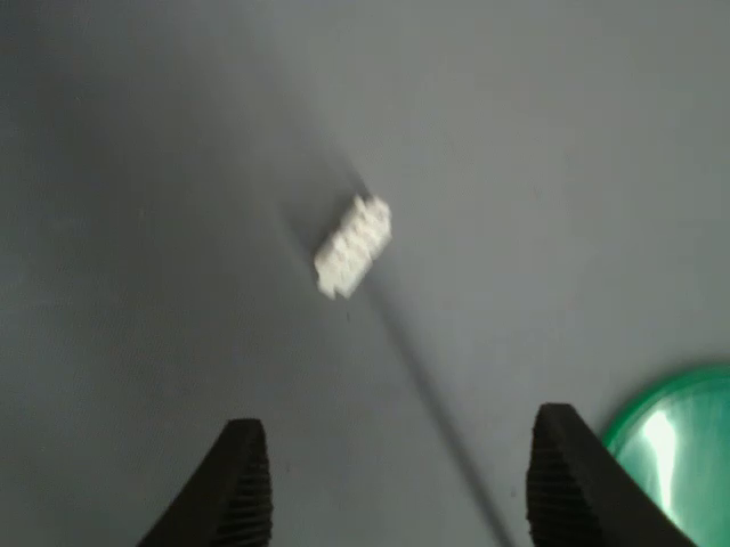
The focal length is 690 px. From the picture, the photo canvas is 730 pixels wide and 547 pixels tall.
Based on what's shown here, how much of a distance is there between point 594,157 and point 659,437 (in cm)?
9.9

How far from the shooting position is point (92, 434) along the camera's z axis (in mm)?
228

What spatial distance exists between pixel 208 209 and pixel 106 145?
1.37 inches

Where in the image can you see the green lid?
(673, 440)

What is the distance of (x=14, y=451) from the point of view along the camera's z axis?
0.23m

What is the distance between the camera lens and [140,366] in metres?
0.23

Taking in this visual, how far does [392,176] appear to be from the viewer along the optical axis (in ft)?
0.72

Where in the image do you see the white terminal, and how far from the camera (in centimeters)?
(354, 244), 20.2 centimeters

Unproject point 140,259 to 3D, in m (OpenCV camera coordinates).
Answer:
(-0.070, -0.004, 0.218)

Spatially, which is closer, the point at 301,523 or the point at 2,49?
the point at 2,49

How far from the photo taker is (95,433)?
0.23 meters

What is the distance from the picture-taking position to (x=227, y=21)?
0.675 ft

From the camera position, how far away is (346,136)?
215 millimetres

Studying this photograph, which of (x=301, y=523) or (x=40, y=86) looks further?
(x=301, y=523)

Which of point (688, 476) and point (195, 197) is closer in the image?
point (195, 197)

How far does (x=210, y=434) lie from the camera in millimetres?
231

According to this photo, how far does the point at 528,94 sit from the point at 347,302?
8.8 centimetres

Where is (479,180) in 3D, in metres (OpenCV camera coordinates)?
(0.037, -0.030, 0.223)
